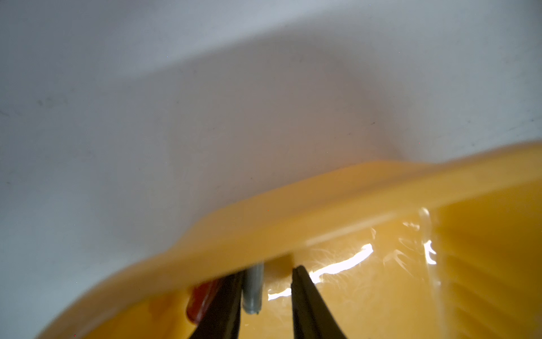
How far back from the lens is the spot at (355,86)?
9.3 centimeters
Determine the distance from the spot at (414,105) to the spot at (355,86).
3.1 centimeters
What's the range from the camera to the spot at (365,157)?
9.8 centimeters
Would the spot at (222,143) be more than 17 centimeters from the camera in this shot?
no
What is the distance between the camera and the spot at (45,95)?
8.9 centimeters
Checking: how far is the spot at (414,105) from my camera right now?
9.4 centimeters
What's the distance to the spot at (467,127) from the camera position?
9.7 centimeters
